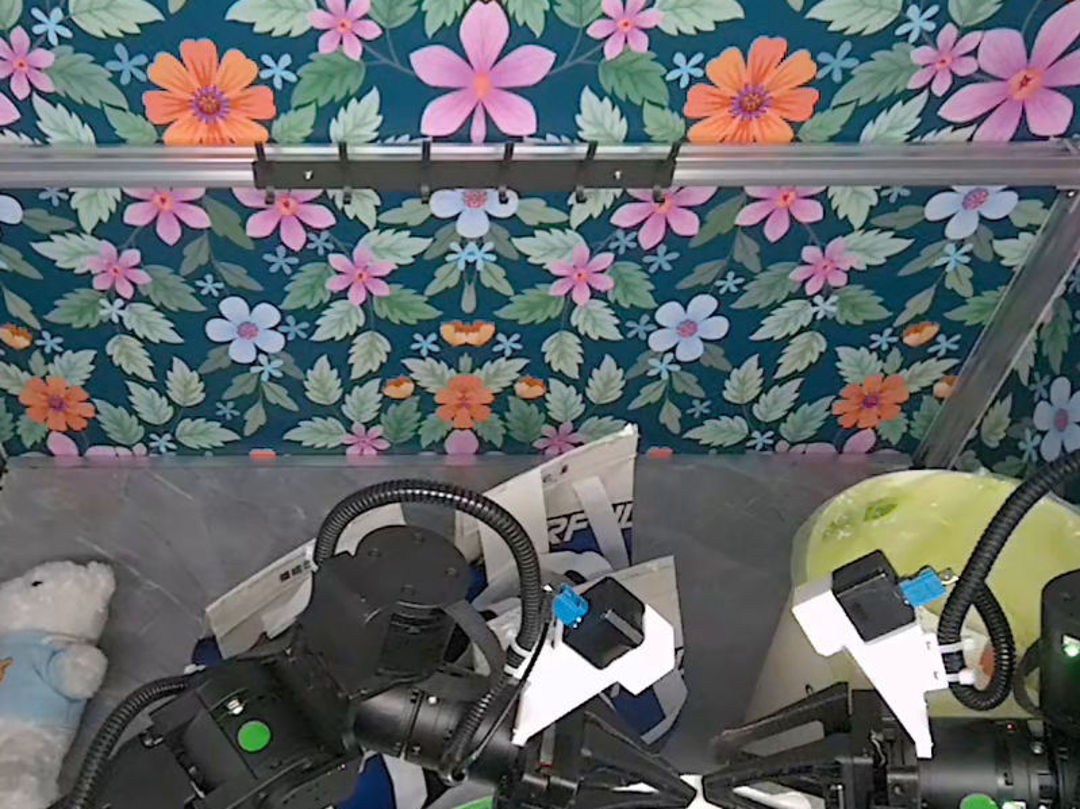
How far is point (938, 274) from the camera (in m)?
1.066
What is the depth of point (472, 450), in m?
1.255
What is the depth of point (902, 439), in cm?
125.2
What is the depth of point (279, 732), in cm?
46.8
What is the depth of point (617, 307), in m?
1.104
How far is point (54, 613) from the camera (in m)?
0.970
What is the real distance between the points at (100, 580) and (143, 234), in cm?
36.1
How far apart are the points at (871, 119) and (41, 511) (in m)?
0.976
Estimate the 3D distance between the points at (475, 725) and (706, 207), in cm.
72.2
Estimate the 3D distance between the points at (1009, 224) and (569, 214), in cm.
45.1
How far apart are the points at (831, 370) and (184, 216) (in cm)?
75.6
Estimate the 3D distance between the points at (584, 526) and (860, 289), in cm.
43.6
